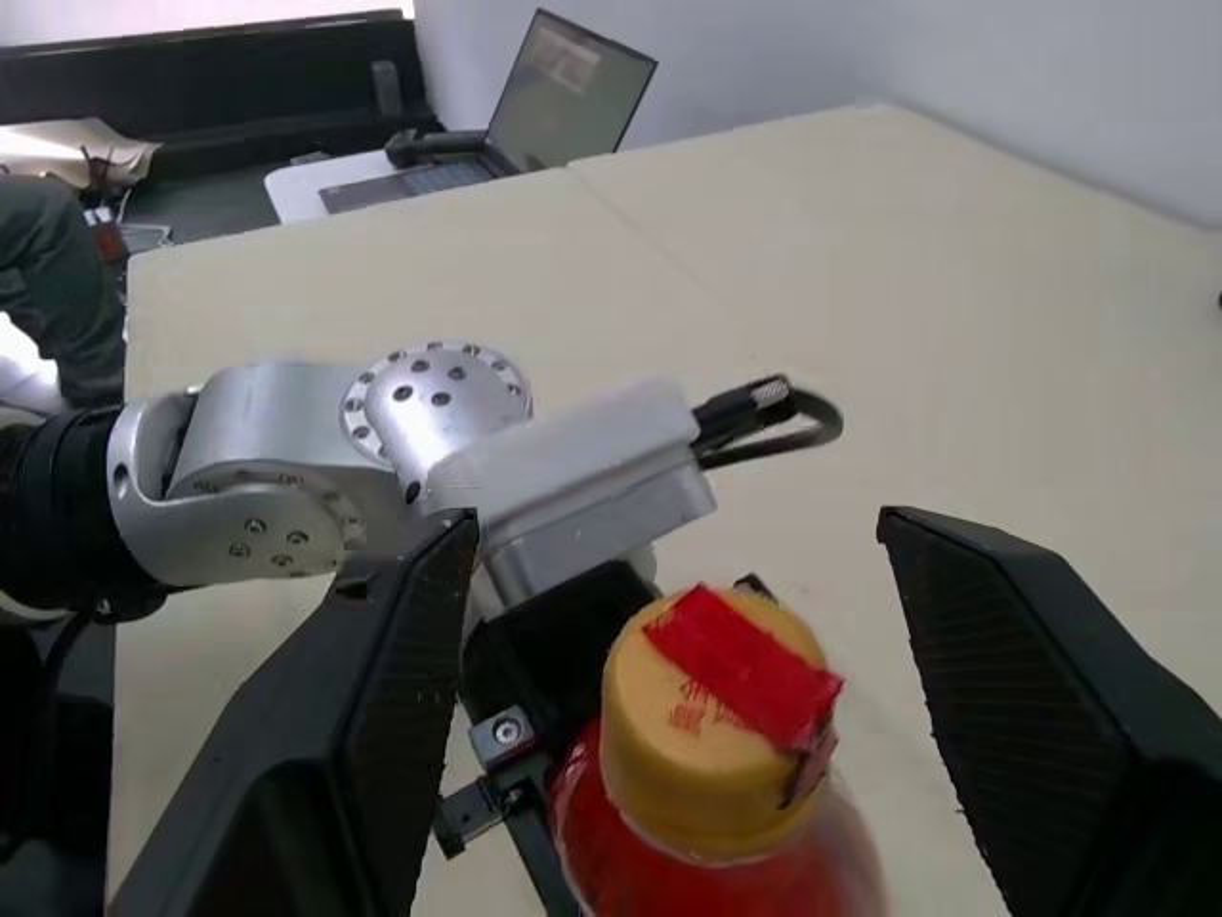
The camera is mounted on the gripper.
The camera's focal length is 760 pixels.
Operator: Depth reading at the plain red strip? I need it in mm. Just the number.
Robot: 92
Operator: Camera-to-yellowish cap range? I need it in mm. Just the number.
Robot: 86
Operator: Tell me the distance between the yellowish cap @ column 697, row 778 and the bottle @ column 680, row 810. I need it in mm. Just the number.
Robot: 6
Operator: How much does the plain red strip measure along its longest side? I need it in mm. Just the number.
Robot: 24
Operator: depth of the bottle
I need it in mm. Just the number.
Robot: 89
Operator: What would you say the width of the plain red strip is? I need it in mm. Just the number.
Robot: 11
